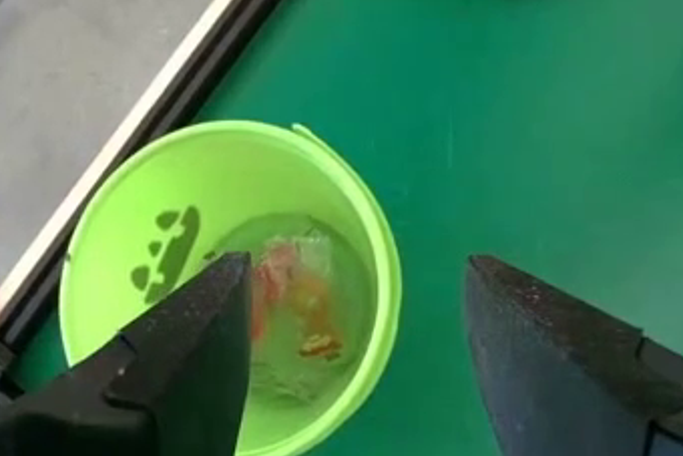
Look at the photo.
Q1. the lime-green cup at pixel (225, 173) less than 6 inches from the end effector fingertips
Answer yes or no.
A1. no

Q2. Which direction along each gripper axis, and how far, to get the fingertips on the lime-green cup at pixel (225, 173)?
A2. left by 2.0 inches, down by 2.5 inches, forward by 8.8 inches

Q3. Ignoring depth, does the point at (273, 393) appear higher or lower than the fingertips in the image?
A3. lower

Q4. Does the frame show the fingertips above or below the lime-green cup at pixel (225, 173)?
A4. below

